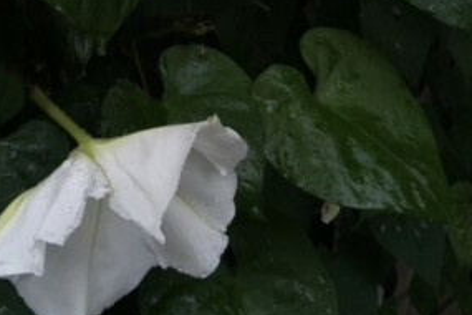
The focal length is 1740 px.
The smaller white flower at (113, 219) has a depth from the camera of 22.0 inches.
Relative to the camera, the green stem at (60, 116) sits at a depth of 24.2 inches.
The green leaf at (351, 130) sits 24.3 inches from the camera.
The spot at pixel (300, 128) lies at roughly 23.7 inches from the camera.
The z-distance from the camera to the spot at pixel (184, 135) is 21.3 inches.
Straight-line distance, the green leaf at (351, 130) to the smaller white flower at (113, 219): 4.1 inches.
